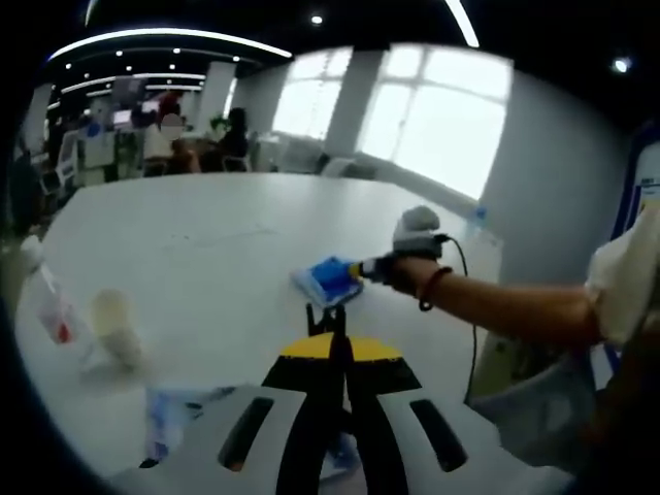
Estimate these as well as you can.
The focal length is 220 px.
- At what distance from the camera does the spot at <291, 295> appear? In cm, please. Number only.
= 37.0
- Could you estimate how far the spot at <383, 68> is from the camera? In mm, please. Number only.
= 2303
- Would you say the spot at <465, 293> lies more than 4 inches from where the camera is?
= Yes.
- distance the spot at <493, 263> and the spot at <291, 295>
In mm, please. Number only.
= 960
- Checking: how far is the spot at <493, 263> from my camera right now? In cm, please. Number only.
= 86.1
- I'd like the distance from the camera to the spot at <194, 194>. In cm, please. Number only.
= 62.9
